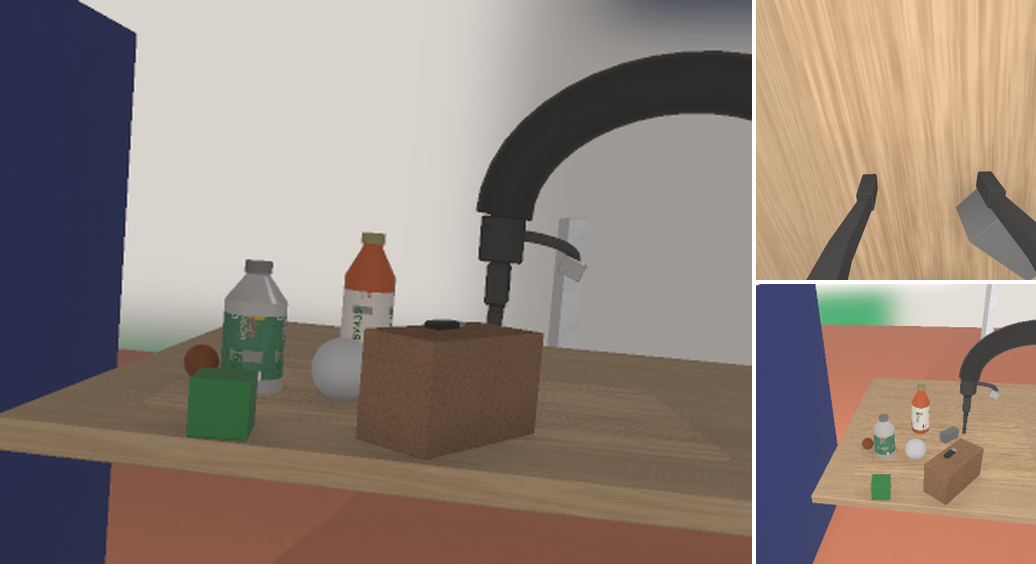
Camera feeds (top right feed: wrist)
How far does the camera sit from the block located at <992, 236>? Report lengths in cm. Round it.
14 cm
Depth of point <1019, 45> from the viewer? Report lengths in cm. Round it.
13 cm
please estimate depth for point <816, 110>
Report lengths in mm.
143 mm
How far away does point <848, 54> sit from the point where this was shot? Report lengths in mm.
130 mm
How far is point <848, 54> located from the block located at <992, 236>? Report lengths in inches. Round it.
6 in
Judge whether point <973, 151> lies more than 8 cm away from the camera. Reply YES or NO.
YES
